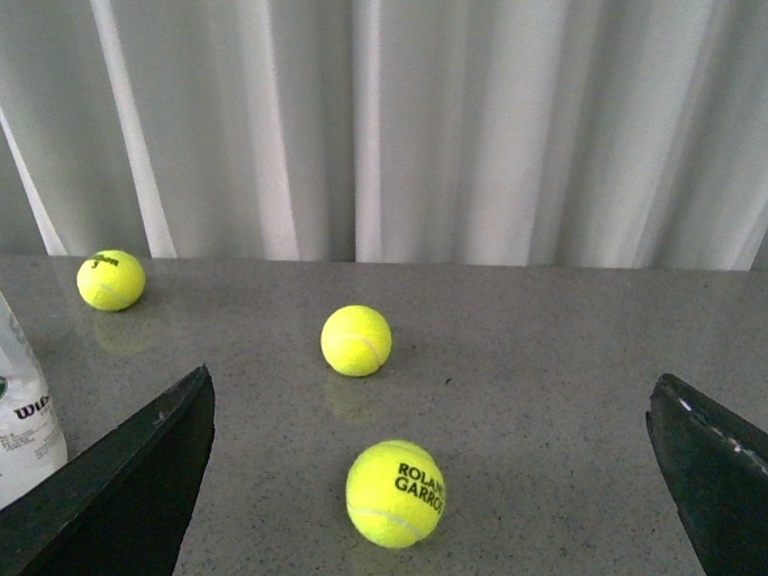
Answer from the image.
How far left or right should I steer the arm to line up with the can at (0, 394)?
a) right 25.0 cm
b) left 25.0 cm
b)
Would the gripper still be short of the can at (0, 394) after advancing 25 cm in the direction it points?
a) No
b) Yes
a)
Vertical offset of the can at (0, 394) w.r.t. gripper axis, tool frame.
a) up 16.5 cm
b) down 16.5 cm
b)
